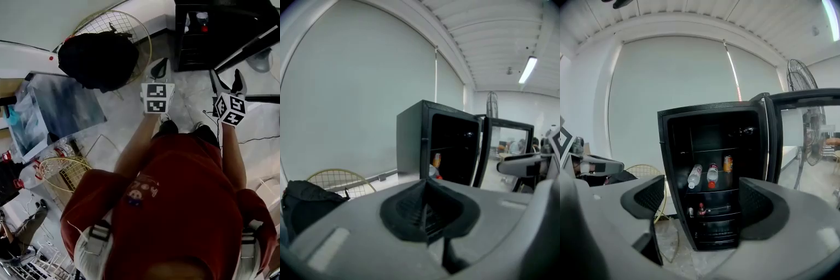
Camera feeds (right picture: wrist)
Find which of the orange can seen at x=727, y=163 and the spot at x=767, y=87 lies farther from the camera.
The spot at x=767, y=87.
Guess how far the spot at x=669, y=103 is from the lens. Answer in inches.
32.4 inches from the camera.
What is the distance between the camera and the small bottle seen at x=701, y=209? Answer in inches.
Roughly 21.3 inches from the viewpoint.
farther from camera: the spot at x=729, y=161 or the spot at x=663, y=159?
The more distant is the spot at x=729, y=161.
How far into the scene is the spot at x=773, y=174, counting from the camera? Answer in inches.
It's about 7.7 inches away.
